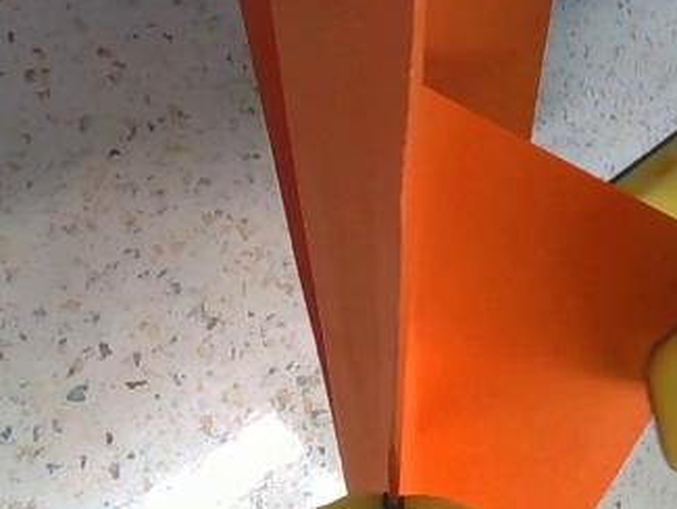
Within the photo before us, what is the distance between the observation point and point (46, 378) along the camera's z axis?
0.164 meters

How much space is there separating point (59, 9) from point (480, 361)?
0.364 feet

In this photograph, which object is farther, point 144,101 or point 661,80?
point 661,80

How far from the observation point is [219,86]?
183 millimetres

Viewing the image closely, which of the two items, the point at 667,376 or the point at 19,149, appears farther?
the point at 19,149

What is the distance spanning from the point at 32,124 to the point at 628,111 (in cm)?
18.9

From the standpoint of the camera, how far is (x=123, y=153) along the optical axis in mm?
171

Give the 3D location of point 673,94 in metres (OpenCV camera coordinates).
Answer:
(0.119, -0.057, 0.280)

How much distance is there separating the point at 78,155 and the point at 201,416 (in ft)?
0.204

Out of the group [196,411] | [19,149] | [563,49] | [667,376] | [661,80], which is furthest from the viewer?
[661,80]

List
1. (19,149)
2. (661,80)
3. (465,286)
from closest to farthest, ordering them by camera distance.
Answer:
1. (465,286)
2. (19,149)
3. (661,80)

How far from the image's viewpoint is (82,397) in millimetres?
168

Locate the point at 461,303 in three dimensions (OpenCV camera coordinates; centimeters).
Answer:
(1.6, 0.7, 10.8)

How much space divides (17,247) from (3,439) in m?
0.037

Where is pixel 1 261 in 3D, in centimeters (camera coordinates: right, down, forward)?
(-6.4, 0.1, 15.8)

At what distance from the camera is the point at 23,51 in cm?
15.9

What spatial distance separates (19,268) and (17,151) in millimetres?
23

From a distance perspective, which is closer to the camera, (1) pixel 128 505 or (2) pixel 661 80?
(1) pixel 128 505

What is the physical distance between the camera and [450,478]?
0.371 ft

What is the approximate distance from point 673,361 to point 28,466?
0.417 feet

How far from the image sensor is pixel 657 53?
10.78 inches

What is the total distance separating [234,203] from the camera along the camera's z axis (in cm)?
18.6

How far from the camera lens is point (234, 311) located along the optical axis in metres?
0.186
